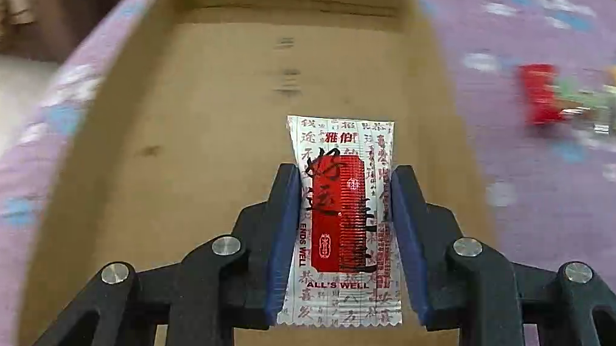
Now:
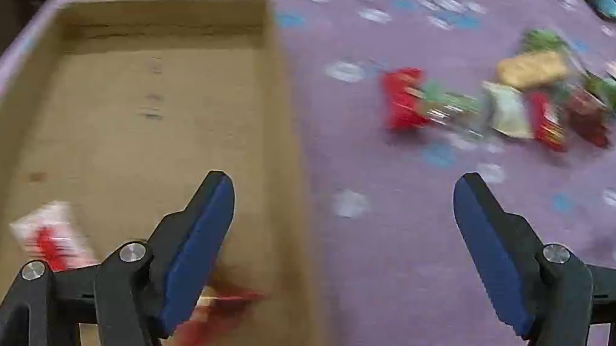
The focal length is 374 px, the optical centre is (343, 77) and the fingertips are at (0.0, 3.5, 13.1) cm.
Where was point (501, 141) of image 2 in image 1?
out of view
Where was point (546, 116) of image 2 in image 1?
out of view
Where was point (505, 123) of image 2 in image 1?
out of view
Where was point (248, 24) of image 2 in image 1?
[382, 5]
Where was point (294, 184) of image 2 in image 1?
[458, 171]
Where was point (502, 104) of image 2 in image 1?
out of view
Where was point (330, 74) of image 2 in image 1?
[467, 63]
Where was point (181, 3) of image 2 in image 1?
out of view
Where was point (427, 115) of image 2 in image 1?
[560, 112]
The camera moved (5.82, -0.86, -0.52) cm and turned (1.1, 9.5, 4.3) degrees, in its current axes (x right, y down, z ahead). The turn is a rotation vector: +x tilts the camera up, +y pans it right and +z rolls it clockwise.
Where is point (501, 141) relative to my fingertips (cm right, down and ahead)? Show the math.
In image 1: out of view, so can't triangulate
Depth by eye ≈ 27.0 cm
Right of the camera ≈ 12.3 cm
Down from the camera ≈ 5.0 cm
Offset = (right, down, depth) - fingertips = (12.3, 5.0, 27.0) - (0.0, 3.5, 13.1) = (12.3, 1.5, 13.9) cm
Between the fingers? no
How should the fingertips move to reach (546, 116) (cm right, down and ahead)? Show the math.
In image 1: out of view, so can't triangulate
Depth by eye ≈ 27.5 cm
Right of the camera ≈ 16.8 cm
Down from the camera ≈ 3.2 cm
Offset = (right, down, depth) - fingertips = (16.8, 3.2, 27.5) - (0.0, 3.5, 13.1) = (16.8, -0.3, 14.4) cm
Between the fingers? no
